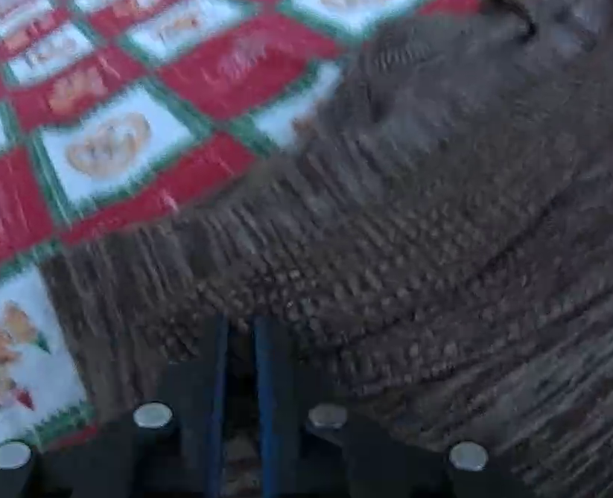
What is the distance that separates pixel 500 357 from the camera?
0.122 m

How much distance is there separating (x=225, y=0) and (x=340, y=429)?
0.329 metres

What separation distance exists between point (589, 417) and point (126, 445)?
11.8cm

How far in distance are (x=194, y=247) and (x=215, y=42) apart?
6.82 inches

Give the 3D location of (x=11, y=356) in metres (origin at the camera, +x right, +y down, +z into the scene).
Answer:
(-0.120, 0.047, 0.157)

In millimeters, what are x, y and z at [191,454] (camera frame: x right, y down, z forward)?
(-19, 36, 73)

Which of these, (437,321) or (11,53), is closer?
(437,321)

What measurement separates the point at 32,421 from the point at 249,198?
0.121 meters

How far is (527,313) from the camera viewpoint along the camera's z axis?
0.128m

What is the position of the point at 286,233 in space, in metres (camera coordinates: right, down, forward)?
(-0.007, -0.005, 0.159)

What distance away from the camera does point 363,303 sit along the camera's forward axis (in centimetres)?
13.7

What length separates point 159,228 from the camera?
0.167 meters

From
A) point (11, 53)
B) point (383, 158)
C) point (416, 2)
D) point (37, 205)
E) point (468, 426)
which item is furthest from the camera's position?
point (11, 53)

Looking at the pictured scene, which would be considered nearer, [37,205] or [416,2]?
[37,205]

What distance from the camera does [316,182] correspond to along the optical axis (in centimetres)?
17.0

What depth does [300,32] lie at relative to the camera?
0.845 ft

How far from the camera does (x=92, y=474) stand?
6.1cm

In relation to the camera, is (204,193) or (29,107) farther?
(29,107)

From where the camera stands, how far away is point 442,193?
15.6cm

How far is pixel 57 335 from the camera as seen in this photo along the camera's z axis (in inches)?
6.36

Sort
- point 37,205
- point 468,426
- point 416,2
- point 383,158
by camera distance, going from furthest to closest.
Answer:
point 416,2
point 37,205
point 383,158
point 468,426

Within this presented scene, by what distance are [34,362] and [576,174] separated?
0.222 meters

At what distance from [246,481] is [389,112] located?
151 mm
